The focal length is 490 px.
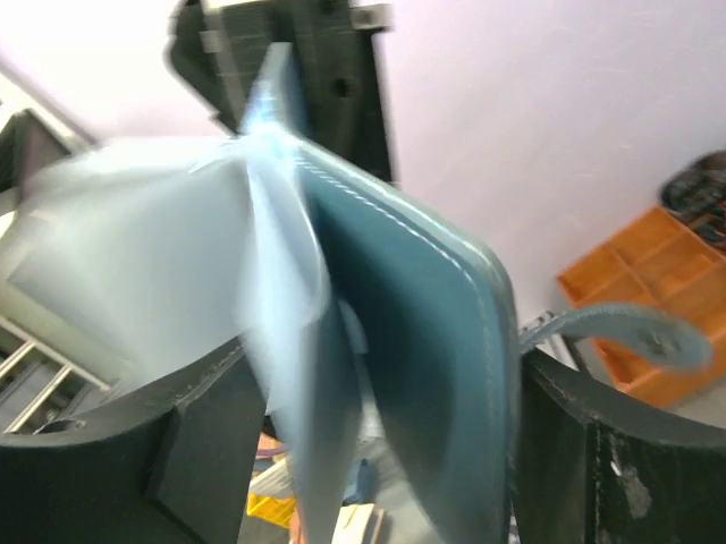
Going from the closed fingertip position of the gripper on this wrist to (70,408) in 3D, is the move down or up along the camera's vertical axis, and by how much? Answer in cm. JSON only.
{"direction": "down", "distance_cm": 99.7}

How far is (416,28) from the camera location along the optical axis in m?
0.59

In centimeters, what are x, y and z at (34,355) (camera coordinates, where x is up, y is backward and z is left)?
(-62.3, -374.3, 244.7)

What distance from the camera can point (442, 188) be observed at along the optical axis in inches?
26.90

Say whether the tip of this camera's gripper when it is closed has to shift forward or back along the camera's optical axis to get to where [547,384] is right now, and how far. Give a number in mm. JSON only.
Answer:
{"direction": "back", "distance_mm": 52}

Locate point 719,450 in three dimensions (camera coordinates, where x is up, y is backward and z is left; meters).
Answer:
(-0.017, -0.045, -0.035)

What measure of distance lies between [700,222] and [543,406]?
0.60m

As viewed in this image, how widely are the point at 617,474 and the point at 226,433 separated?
3.12 inches

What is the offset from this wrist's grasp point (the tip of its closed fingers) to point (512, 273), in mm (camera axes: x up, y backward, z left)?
(17, -592, -224)

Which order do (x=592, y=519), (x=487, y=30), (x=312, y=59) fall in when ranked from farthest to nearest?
(x=487, y=30), (x=312, y=59), (x=592, y=519)

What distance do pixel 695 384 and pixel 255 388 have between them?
1.743ft

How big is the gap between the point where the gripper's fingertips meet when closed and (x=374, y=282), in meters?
0.05

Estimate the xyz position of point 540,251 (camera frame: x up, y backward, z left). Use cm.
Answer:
(3.1, -72.0, -26.5)

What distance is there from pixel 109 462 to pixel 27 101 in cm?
72.5

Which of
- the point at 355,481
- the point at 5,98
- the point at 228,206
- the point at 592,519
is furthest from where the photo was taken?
the point at 355,481

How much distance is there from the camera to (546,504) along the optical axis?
0.315 feet

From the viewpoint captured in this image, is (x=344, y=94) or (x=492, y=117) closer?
(x=344, y=94)

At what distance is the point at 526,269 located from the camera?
735 millimetres

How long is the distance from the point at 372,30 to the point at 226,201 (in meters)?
0.13

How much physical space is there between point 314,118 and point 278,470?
820mm

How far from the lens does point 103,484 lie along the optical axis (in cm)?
6.3

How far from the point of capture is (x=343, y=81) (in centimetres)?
19.5

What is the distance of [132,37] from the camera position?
60.7cm

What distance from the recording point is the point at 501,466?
0.09m

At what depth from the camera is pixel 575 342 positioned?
681 mm

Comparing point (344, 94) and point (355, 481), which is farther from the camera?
point (355, 481)

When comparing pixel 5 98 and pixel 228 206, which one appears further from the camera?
pixel 5 98
